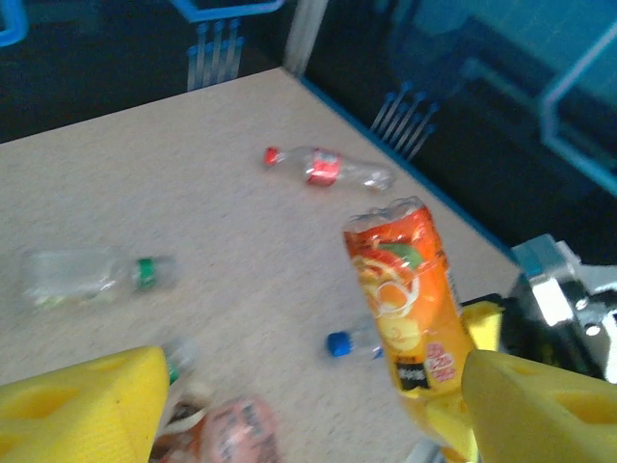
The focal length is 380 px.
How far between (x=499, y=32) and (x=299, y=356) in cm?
60.0

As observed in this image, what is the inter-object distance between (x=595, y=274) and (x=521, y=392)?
17.2 cm

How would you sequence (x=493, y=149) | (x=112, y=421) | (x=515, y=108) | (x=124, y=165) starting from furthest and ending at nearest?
(x=493, y=149) > (x=515, y=108) > (x=124, y=165) > (x=112, y=421)

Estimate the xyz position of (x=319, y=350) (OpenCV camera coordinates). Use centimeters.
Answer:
(1.5, 16.2, 50.7)

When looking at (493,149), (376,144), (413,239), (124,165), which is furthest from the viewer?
(376,144)

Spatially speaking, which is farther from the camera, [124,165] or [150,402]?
[124,165]

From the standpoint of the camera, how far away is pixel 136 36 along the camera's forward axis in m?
0.59

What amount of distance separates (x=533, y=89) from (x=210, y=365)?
651mm

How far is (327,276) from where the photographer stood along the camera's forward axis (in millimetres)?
583

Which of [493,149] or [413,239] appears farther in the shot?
[493,149]

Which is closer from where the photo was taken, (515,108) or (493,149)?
(515,108)

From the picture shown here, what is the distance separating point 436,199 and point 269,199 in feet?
1.18

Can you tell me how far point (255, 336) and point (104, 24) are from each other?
1.630 feet

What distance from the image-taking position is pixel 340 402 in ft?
1.56

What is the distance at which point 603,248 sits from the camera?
652 mm

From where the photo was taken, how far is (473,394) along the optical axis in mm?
88

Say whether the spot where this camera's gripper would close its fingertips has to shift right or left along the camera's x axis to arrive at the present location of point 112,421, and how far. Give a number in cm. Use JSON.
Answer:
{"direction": "left", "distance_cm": 3.8}

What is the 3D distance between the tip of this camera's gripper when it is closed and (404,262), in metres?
0.15

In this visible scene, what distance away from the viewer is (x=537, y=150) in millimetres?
651

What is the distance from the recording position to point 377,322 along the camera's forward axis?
25.9 cm

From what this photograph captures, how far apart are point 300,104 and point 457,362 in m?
0.70

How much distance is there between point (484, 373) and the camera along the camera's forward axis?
3.23 inches

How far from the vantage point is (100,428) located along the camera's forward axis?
0.217 feet

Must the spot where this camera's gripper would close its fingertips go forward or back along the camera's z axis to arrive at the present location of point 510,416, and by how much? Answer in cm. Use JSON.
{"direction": "back", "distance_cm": 2.1}

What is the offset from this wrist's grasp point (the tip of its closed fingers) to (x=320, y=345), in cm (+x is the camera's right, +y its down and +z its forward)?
(1.5, 12.2, 41.8)

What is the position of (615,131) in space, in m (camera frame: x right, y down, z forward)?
(0.470, -0.152, 0.568)

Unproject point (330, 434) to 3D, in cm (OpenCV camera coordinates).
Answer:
(2.6, 24.4, 44.7)
